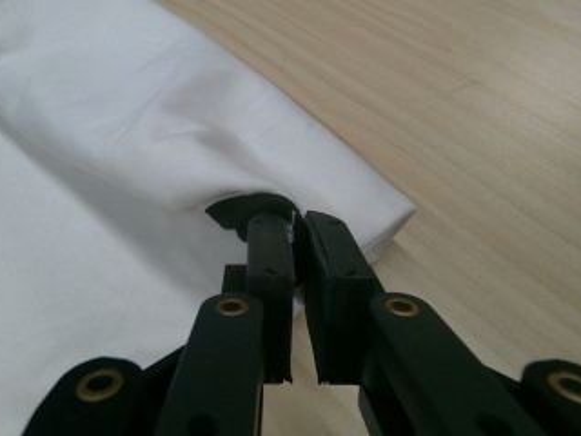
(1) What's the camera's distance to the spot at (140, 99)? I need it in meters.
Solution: Close to 0.142m.
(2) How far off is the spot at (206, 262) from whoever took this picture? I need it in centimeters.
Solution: Estimated at 16.1cm.
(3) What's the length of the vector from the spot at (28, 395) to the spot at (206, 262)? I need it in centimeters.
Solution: approx 8.6cm
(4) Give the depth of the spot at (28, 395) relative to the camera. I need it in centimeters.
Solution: The camera is 14.4cm from the spot at (28, 395).
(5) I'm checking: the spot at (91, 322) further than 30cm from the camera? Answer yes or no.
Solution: no
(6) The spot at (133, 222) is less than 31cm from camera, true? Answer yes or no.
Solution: yes
